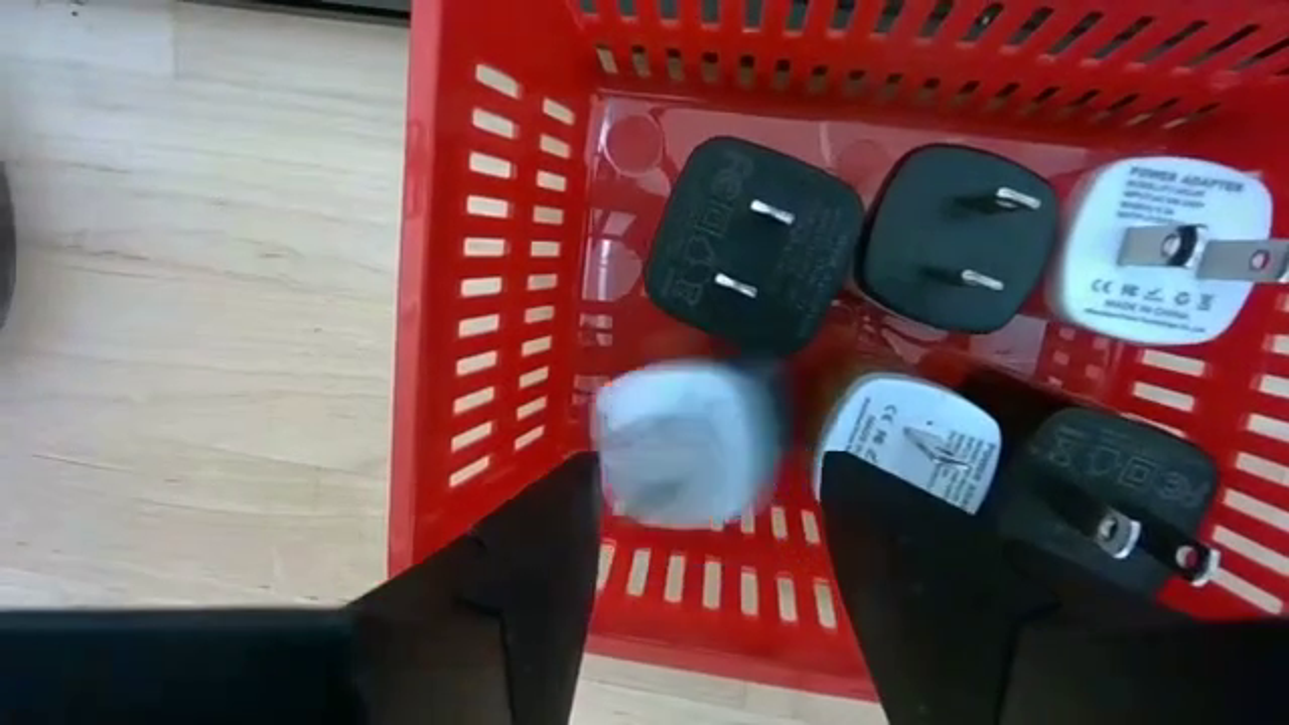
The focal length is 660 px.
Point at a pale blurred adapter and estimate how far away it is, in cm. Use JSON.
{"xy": [689, 444], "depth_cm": 10.8}
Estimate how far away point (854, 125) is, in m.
0.141
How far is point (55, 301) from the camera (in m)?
0.174
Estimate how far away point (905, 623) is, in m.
0.078
